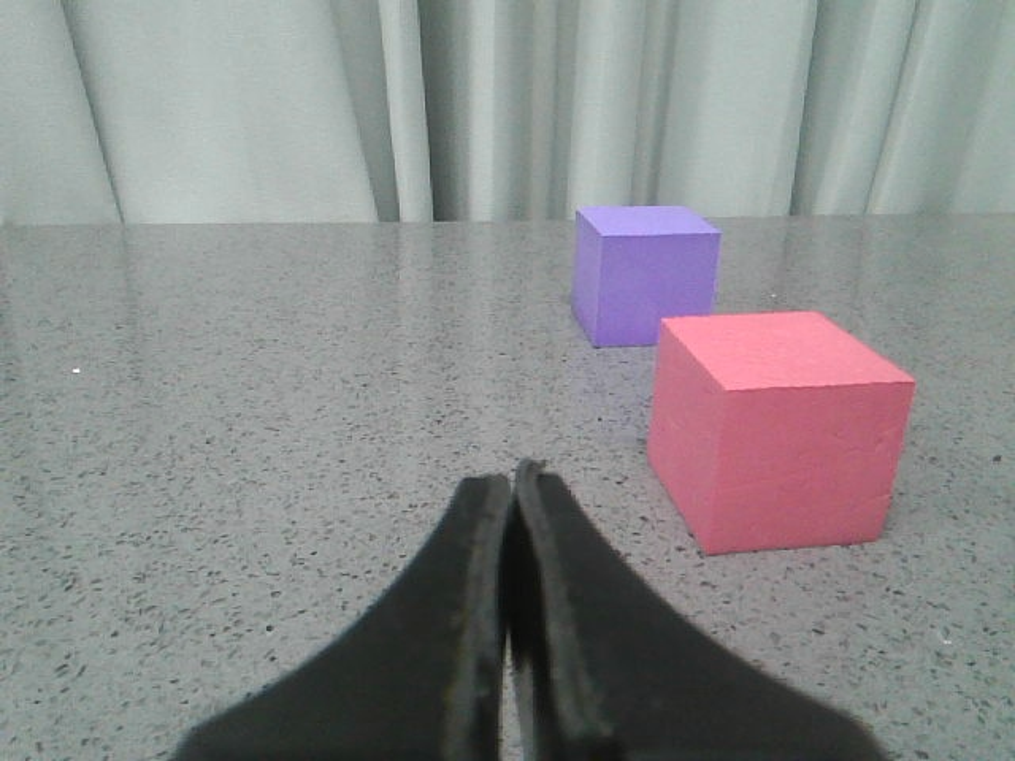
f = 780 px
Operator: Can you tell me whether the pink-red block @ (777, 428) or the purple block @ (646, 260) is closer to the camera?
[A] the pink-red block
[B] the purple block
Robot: A
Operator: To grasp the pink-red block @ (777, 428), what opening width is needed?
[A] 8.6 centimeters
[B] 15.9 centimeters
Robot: A
